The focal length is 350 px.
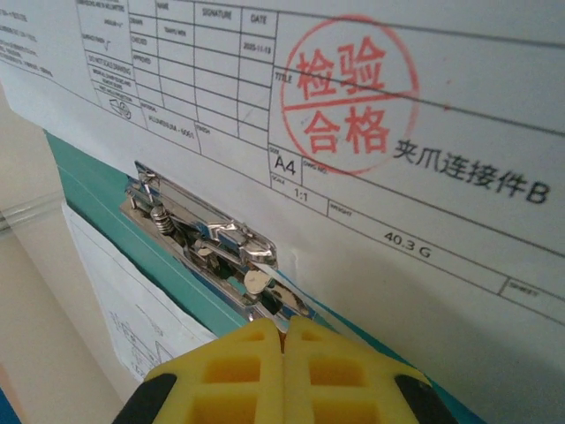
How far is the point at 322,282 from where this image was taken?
81 mm

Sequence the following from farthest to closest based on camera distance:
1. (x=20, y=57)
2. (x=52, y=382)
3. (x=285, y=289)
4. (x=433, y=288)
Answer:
(x=52, y=382)
(x=20, y=57)
(x=285, y=289)
(x=433, y=288)

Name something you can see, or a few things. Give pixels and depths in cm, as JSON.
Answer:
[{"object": "metal clip", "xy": [201, 237], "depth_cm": 11.1}]

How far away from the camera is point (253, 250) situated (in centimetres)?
9.3

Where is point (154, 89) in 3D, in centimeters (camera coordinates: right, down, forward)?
(-3.4, -3.3, 9.3)

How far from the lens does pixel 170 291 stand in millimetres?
163

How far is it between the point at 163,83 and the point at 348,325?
3.01 inches

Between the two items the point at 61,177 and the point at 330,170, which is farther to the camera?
the point at 61,177

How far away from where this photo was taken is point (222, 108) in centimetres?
7.7

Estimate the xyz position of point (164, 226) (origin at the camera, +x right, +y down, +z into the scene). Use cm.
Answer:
(-4.1, 0.5, 12.2)

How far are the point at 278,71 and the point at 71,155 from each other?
16.3 centimetres

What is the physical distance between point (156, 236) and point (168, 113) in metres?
0.053

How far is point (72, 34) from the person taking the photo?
11.1 cm

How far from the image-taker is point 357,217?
0.065 metres

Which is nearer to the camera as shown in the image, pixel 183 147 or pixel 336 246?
pixel 336 246

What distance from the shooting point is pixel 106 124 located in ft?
0.407

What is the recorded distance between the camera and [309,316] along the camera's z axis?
91mm

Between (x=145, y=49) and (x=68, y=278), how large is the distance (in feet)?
1.407
